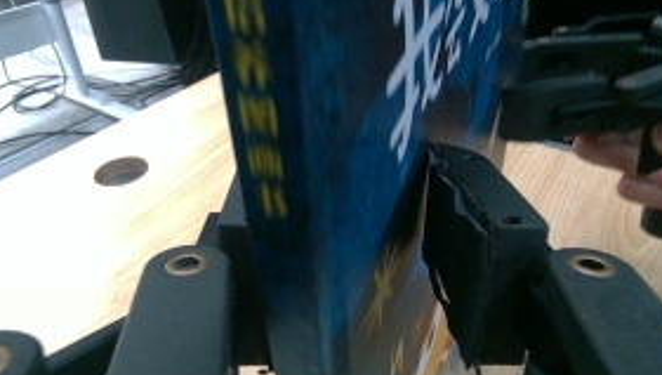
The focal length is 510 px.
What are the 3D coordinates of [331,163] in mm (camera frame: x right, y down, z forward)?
(0, -3, 62)

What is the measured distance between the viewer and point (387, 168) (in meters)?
0.08

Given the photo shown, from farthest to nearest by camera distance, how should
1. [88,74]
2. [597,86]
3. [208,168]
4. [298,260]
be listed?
1. [88,74]
2. [208,168]
3. [597,86]
4. [298,260]

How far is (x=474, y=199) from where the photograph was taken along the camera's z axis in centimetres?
8.3

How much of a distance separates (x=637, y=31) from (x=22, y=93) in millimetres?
2330

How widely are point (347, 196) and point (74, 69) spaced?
7.167ft

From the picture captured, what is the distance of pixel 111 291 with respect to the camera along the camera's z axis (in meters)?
0.35

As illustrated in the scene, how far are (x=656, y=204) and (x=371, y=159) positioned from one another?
0.771ft

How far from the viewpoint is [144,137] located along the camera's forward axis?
52.9 cm

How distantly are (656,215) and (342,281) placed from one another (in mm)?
254

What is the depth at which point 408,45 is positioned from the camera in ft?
0.27

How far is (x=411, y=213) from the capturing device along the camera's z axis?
0.10 metres

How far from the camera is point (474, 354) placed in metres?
0.08

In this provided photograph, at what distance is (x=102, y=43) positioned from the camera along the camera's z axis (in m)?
2.01

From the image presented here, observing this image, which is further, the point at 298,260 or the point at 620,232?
the point at 620,232

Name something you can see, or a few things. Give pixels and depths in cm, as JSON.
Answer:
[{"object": "book", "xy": [323, 88], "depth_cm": 5.8}]

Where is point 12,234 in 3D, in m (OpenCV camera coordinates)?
(-0.257, 0.038, 0.409)

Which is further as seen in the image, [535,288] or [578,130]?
[578,130]
